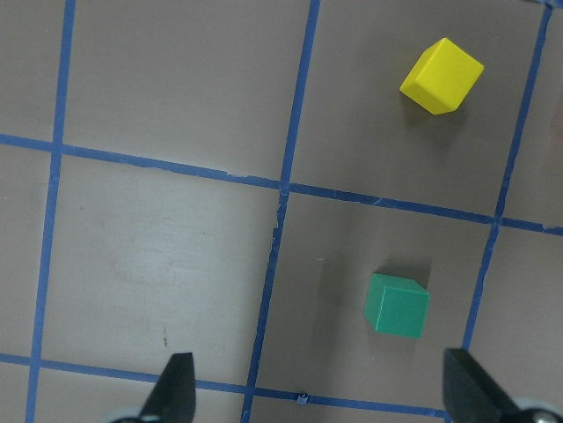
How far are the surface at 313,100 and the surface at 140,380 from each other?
~36.8 cm.
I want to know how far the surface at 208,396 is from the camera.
~47.3 cm.
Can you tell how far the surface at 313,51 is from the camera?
~42.7 cm.
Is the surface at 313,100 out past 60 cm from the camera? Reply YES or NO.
NO.
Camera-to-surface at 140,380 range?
~46.6 cm.
